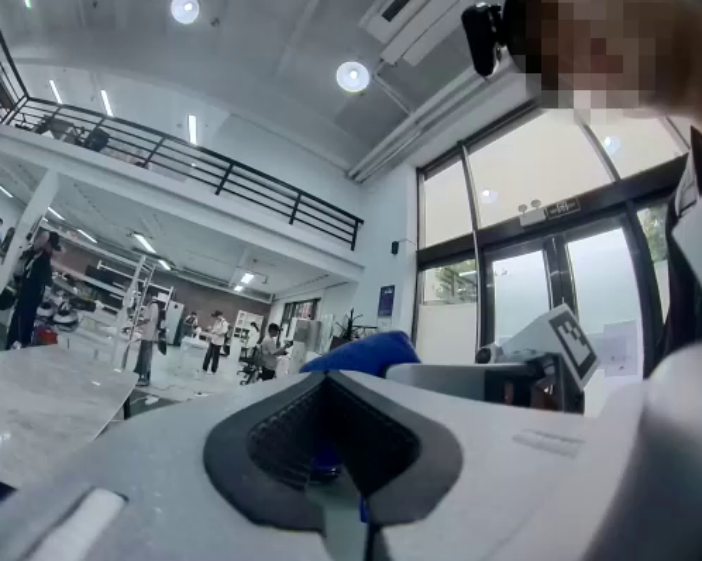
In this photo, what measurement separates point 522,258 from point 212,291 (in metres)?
7.437

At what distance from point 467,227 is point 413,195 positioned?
117.6 cm

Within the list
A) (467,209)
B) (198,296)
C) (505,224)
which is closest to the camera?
(505,224)

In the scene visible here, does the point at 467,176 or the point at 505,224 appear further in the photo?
the point at 467,176

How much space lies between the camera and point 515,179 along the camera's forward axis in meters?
2.248

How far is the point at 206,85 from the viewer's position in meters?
2.555

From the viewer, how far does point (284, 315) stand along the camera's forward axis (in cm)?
603.3

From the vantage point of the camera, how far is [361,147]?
439.4cm

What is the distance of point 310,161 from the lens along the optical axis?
390.7 cm

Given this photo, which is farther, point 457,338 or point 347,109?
point 347,109

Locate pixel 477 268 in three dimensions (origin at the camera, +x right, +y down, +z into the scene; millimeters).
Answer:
(1482, -127, 2339)

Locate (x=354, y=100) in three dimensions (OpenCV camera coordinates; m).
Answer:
(0.144, -3.474, 3.350)

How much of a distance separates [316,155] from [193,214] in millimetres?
2806

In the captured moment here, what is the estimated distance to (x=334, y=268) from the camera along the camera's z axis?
3.519 meters

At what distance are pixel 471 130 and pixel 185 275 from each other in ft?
26.663

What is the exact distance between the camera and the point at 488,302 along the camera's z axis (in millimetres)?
2211

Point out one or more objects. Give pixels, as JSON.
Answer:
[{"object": "cloth", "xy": [361, 353]}]

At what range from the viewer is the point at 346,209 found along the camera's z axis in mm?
4178
